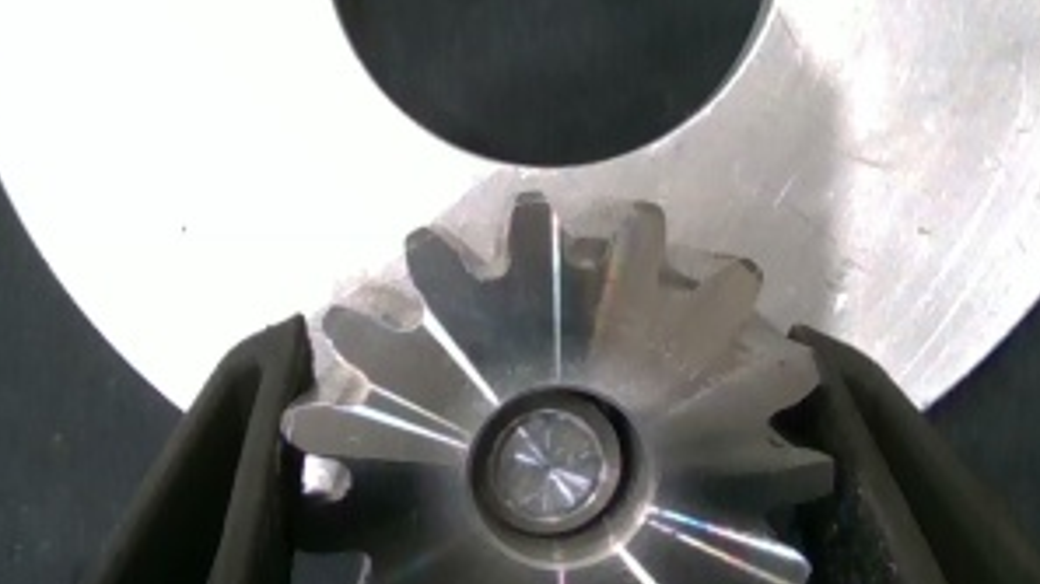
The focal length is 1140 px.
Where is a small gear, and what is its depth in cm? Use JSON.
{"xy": [555, 445], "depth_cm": 10.3}
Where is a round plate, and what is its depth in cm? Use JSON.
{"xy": [894, 159], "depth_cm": 12.9}
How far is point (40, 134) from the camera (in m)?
0.130
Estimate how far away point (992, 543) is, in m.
0.091
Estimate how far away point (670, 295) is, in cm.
10.5
